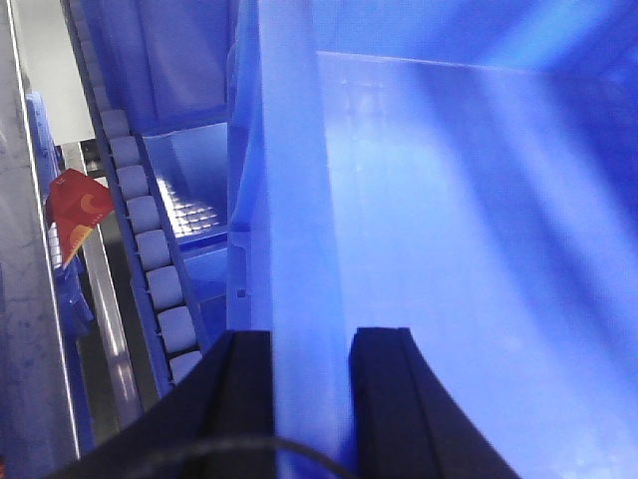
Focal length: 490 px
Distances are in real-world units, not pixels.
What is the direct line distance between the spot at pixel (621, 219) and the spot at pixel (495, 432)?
20.0 centimetres.
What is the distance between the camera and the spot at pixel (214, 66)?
44.0 centimetres.
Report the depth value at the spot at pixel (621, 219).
35.4 centimetres.
